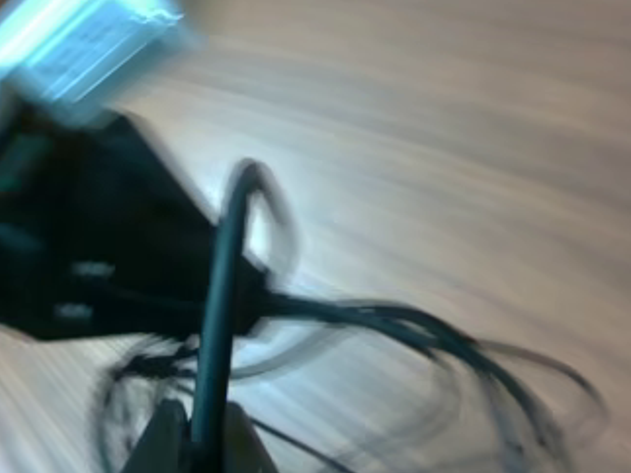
Compute the depth of the point at (274,374) in camera coordinates.
~48.0 cm
Depth estimate for the point at (262,231), please.
~54.4 cm
Which sits in front relative to the camera, the point at (579,270) or the point at (188,174)?
the point at (579,270)
